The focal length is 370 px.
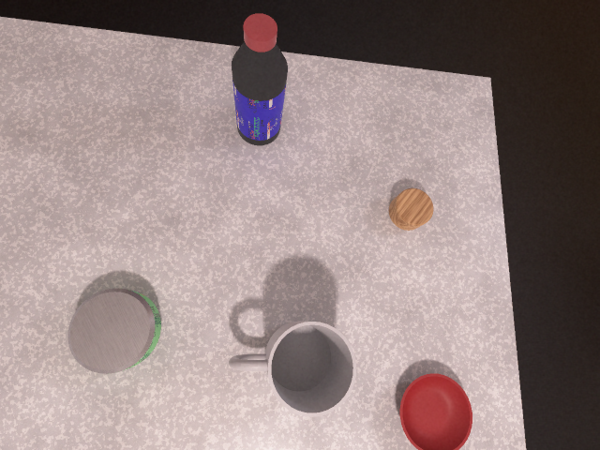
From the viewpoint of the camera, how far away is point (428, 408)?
1.385 ft

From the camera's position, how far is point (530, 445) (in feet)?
3.758

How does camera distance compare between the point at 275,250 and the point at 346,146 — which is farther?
the point at 346,146

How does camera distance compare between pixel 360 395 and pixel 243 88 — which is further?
pixel 360 395

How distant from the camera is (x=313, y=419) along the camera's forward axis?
1.342 ft

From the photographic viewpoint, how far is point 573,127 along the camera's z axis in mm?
1470

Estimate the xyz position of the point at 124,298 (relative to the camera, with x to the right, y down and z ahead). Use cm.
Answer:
(-18.4, 7.7, 38.5)

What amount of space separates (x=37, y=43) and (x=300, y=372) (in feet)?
1.759

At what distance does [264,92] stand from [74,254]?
0.284 m

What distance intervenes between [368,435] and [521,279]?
1113 millimetres

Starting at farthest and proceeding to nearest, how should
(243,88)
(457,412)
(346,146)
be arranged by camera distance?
(346,146), (457,412), (243,88)

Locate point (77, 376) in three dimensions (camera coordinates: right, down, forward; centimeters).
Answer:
(-23.8, 16.2, 39.3)

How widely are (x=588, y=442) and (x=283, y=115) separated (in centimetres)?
142.5

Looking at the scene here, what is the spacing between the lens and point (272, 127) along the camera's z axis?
1.474 feet

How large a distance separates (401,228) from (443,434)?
0.791ft

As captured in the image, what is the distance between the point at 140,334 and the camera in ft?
1.240

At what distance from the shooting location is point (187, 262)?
0.436 meters

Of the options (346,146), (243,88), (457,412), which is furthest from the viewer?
(346,146)

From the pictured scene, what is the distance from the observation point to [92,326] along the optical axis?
1.229 ft

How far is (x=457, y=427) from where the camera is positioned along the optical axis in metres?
0.414

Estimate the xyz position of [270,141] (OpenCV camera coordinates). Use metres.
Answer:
(-0.039, -0.110, 0.481)

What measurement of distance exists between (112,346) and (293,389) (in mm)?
196
